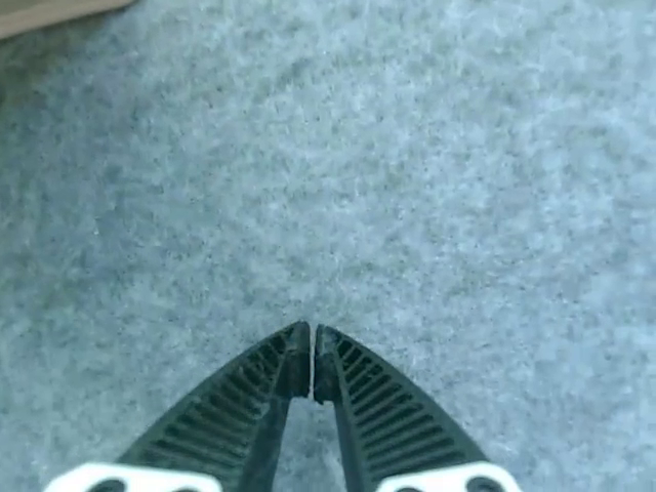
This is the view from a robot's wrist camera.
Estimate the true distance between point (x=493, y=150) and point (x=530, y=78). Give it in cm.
around 2.5cm
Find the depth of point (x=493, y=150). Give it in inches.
around 5.5in
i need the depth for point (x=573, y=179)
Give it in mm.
around 135mm
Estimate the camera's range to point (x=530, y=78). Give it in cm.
around 14.1cm
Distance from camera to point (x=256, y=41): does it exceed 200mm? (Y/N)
N
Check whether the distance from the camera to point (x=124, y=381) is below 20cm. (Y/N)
Y
